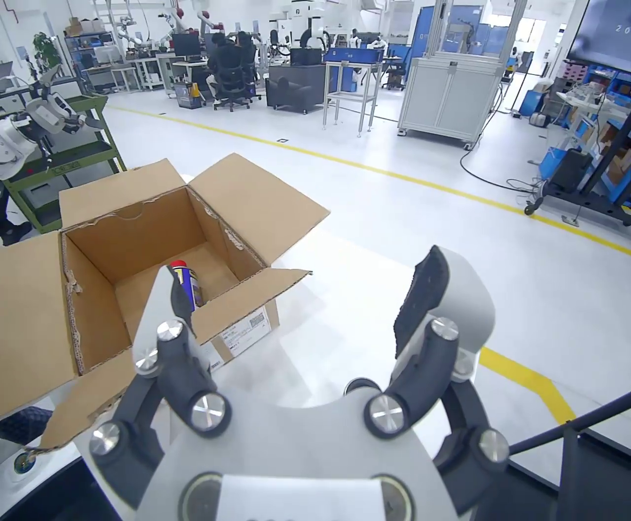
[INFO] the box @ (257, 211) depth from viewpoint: 0.39 m
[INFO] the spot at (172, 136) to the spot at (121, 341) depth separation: 2.67 m
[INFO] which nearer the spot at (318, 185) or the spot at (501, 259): The spot at (501, 259)
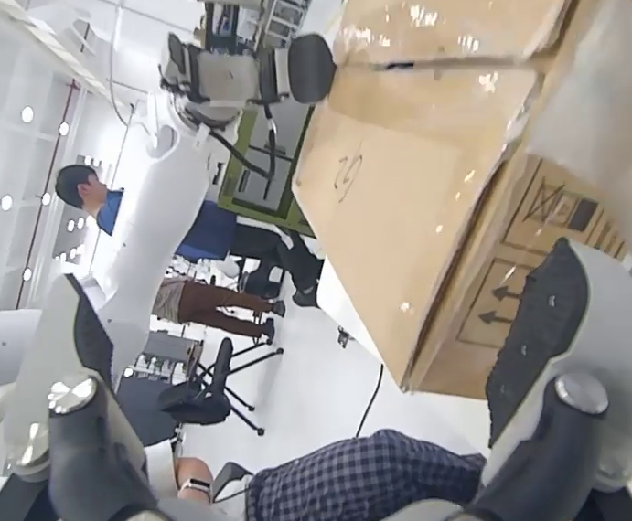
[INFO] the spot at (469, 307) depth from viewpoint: 0.15 m
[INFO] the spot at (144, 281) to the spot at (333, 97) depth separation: 0.19 m
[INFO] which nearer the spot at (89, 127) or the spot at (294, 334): The spot at (294, 334)
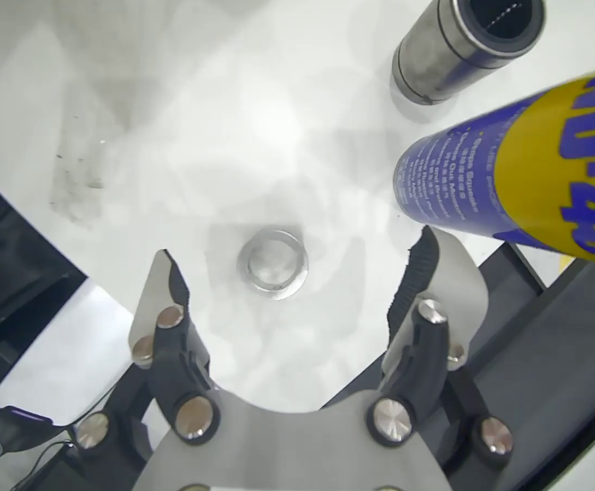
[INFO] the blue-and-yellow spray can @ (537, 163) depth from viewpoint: 0.08 m
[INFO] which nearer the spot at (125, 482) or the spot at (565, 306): The spot at (125, 482)
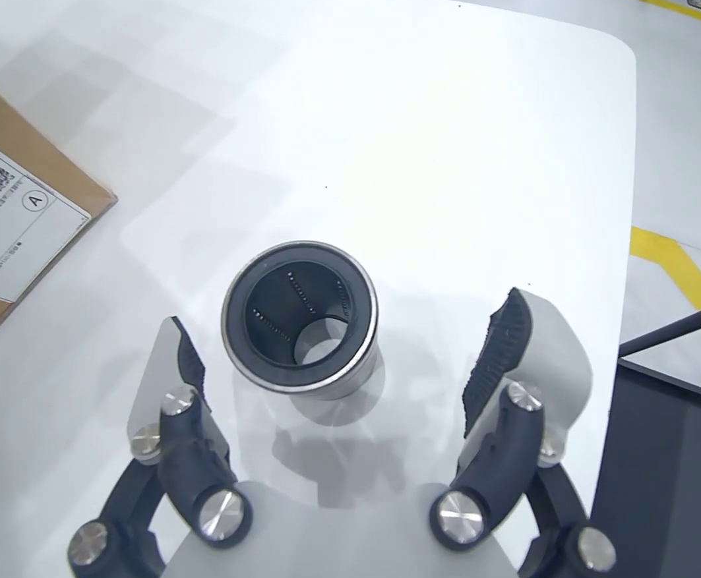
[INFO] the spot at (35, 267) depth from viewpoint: 0.19 m
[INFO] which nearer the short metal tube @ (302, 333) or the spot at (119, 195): The short metal tube @ (302, 333)
